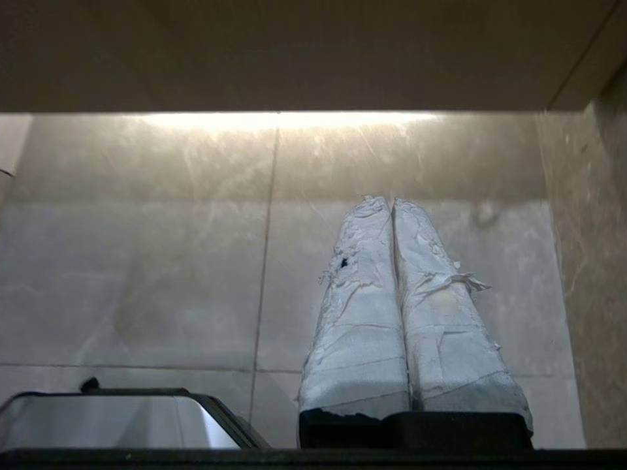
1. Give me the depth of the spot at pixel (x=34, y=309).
From the lens, the spot at pixel (x=34, y=309) is about 84.3 centimeters away.
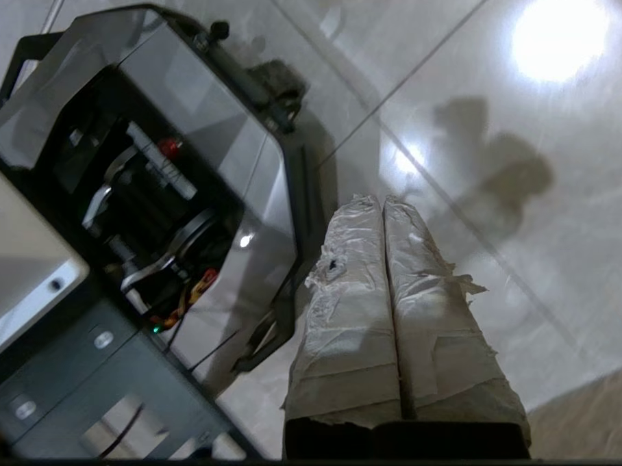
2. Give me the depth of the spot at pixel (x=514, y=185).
From the lens, the spot at pixel (x=514, y=185) is about 62.9 centimeters away.
